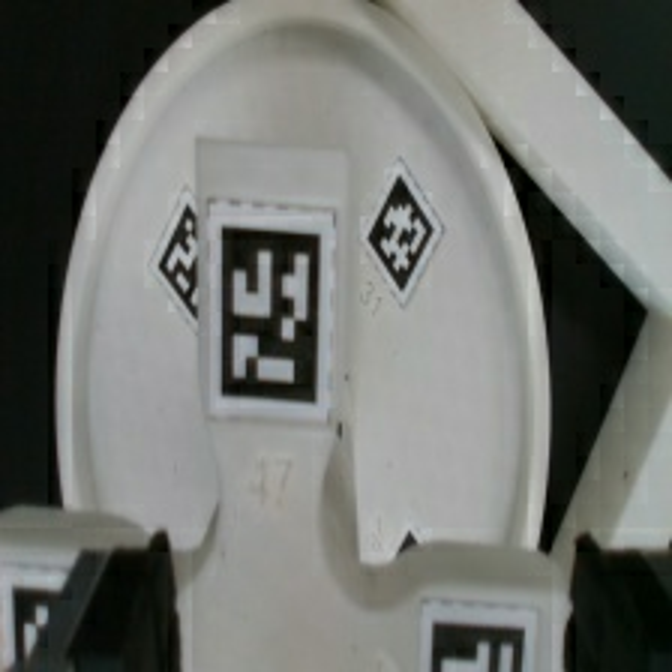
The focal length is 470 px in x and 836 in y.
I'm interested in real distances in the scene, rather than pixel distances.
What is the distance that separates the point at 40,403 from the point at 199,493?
7.5 centimetres

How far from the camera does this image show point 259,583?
0.330 ft

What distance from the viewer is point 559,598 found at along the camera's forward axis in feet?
0.34

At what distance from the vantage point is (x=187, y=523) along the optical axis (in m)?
0.22

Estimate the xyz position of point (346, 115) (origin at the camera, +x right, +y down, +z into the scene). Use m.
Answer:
(0.002, -0.051, 0.198)

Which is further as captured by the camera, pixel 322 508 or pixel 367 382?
pixel 367 382

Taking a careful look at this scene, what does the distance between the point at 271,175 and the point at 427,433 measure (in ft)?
0.45

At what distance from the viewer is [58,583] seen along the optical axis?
0.10 meters

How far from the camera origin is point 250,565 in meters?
0.10

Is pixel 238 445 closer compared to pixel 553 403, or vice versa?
pixel 238 445

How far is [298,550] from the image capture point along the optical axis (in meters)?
0.10

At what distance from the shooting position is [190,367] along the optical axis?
20.9 cm

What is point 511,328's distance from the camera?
0.20m

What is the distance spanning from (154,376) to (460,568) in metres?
0.15

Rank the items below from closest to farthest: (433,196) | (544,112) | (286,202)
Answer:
(286,202)
(544,112)
(433,196)

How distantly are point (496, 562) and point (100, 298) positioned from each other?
0.568 ft

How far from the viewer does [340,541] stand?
11.0 centimetres

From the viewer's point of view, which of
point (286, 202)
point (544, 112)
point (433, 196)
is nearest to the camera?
point (286, 202)

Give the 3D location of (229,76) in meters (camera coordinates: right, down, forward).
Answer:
(-0.045, -0.058, 0.193)

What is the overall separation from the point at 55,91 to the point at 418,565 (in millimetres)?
189

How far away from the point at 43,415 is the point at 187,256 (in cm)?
8.0

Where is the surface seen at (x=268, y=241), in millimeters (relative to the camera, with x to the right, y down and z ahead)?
(-14, -10, 94)
